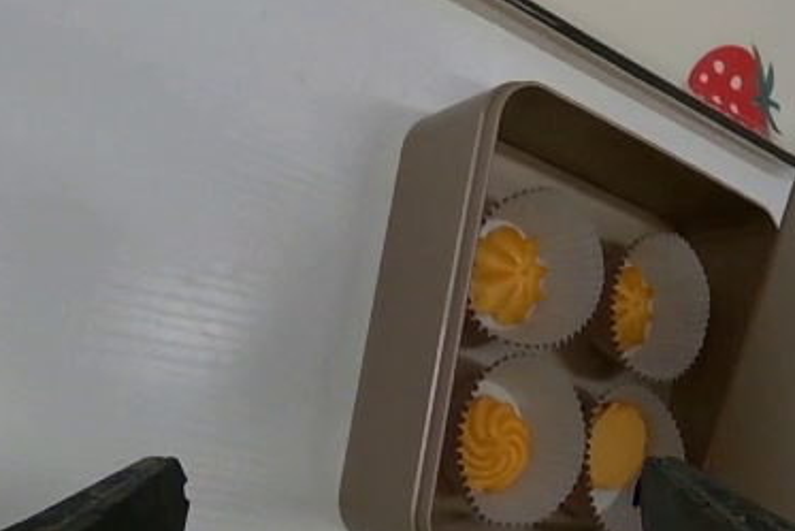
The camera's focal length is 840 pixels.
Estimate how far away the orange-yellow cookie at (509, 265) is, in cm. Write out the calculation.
Real span: about 4.3 cm
Edge pixels: (500, 325), (516, 228)
Span in pixels = sqrt((516 - 500)^2 + (325 - 228)^2) = 98 px
Depth = focal length * real span / span in pixels = 840 * 4.3 / 98 = 36.9 cm
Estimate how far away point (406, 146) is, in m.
0.34
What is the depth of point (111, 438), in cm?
27.7
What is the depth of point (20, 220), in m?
0.26
